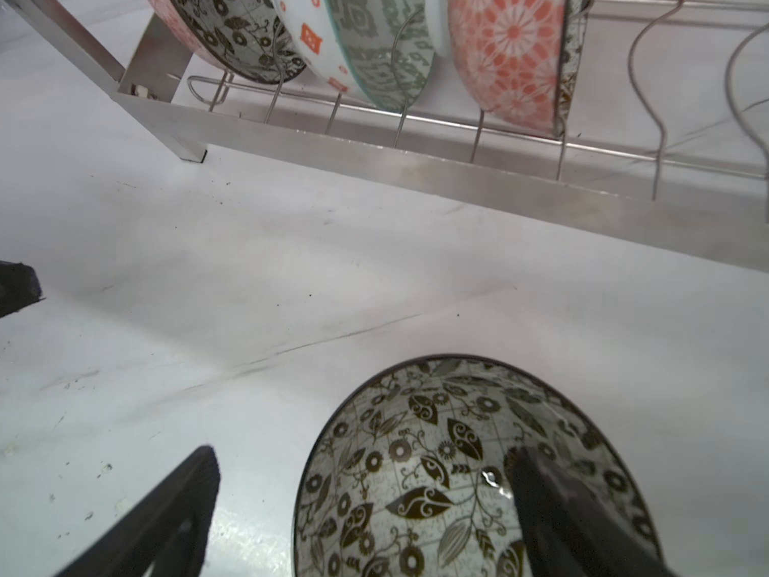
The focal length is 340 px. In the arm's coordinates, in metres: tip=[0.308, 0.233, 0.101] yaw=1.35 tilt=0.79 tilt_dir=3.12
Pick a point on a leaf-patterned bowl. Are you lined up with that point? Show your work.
Leaf-patterned bowl: pixel (403, 511)
Spot straight below the gripper: (388, 432)
Offset right in the image ≈ 0.005 m
Offset up in the image ≈ -0.034 m
Image right, in the arm's axes = (cos(yaw), sin(yaw)) = (cos(1.35), sin(1.35)) = (0.219, 0.976)
Image up, in the arm's axes = (-sin(yaw), cos(yaw)) = (-0.976, 0.219)
Move = offset right · image right + offset up · image up = 0.005 · (0.219, 0.976) + (-0.034) · (-0.976, 0.219) = (0.034, -0.003) m
Goal = tip + move = (0.308, 0.233) + (0.034, -0.003) = (0.342, 0.230) m
Distance to move = √(0.034² + (-0.003)²) = 0.034 m
Lined up (within 0.02 m)? 0.034 ≥ 0.02, so no
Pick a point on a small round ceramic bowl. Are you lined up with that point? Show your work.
Small round ceramic bowl: pixel (504, 17)
Spot straight below the gripper: (388, 432)
Offset right in the image ≈ 0.050 m
Offset up in the image ≈ 0.123 m
Image right, in the arm's axes = (cos(yaw), sin(yaw)) = (cos(1.35), sin(1.35)) = (0.219, 0.976)
Image up, in the arm's axes = (-sin(yaw), cos(yaw)) = (-0.976, 0.219)
Move = offset right · image right + offset up · image up = 0.050 · (0.219, 0.976) + 0.123 · (-0.976, 0.219) = (-0.109, 0.076) m
Goal = tip + move = (0.308, 0.233) + (-0.109, 0.076) = (0.199, 0.309) m
Distance to move = √((-0.109)² + 0.076²) = 0.133 m
Lined up (within 0.02 m)? 0.133 ≥ 0.02, so no
